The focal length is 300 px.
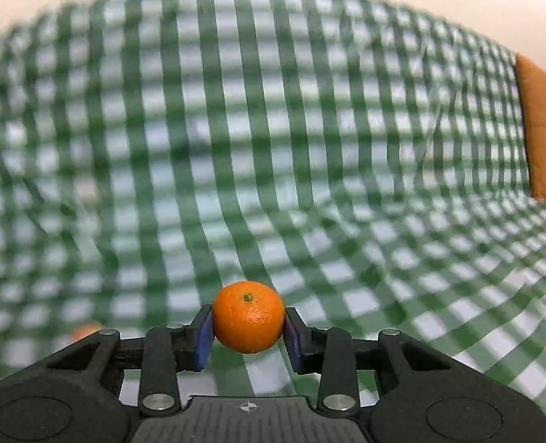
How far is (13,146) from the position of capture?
1.115 feet

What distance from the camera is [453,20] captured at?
52.0 centimetres

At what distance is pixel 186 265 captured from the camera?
1.137 feet

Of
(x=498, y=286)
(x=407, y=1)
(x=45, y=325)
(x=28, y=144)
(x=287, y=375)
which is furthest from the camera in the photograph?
(x=407, y=1)

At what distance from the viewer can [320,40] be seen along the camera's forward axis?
450 millimetres

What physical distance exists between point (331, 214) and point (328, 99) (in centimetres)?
18.9

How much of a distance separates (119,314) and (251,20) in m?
0.463

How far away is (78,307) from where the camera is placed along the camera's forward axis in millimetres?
271

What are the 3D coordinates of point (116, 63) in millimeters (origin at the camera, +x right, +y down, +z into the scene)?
(-229, -244, 373)

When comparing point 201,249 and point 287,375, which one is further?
point 201,249

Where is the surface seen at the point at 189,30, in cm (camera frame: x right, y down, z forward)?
(-12.2, -30.1, 39.6)

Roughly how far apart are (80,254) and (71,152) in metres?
0.159

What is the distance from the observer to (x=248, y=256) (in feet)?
1.203

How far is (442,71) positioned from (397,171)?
26.9 centimetres

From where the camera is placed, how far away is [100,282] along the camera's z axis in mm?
316

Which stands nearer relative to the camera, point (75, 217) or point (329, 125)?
point (75, 217)

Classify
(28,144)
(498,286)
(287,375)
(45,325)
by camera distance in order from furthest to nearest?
(28,144) > (498,286) > (45,325) > (287,375)

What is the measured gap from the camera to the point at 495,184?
584 millimetres

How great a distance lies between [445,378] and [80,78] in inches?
20.36

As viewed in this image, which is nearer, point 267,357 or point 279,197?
point 267,357

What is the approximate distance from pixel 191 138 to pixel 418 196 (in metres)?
0.398

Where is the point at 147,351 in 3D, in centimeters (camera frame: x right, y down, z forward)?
(-3.4, 3.6, 7.4)

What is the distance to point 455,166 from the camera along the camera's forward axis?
1.777 ft
